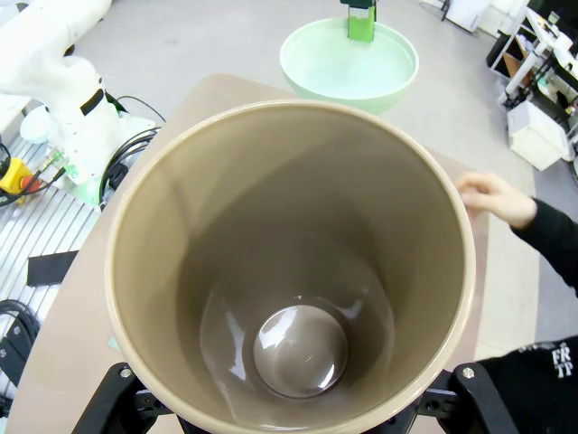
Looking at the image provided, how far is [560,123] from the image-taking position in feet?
5.770

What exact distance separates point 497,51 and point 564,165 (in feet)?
3.810

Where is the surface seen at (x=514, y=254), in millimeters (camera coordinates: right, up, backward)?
(1237, -168, -1542)

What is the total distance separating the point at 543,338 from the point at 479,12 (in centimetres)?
309.7

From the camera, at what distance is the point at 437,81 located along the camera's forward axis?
210.4 centimetres

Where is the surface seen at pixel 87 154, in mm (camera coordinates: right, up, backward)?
(-399, 136, -540)

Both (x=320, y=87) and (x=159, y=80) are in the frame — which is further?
(x=159, y=80)

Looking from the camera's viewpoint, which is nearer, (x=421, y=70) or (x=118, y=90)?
(x=118, y=90)

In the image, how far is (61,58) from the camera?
374 millimetres

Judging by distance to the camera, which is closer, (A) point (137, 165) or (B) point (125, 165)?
(A) point (137, 165)

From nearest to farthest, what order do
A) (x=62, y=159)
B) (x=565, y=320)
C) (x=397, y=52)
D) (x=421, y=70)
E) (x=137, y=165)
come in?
(x=397, y=52) < (x=137, y=165) < (x=62, y=159) < (x=565, y=320) < (x=421, y=70)

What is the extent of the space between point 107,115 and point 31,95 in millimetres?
176

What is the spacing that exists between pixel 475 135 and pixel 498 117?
1.396 feet

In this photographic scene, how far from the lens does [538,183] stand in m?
1.833

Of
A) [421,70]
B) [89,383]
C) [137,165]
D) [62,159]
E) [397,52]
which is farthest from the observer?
[421,70]

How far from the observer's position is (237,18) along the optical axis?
6.996 feet

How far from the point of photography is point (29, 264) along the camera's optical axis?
49.6 centimetres

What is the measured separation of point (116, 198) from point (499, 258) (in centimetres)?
176.2

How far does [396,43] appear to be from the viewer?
0.250 m

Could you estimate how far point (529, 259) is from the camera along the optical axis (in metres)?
1.541

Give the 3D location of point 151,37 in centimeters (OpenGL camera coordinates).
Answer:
(-101.7, 133.8, -193.3)

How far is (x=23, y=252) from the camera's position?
20.27 inches

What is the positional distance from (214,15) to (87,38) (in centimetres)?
102.7
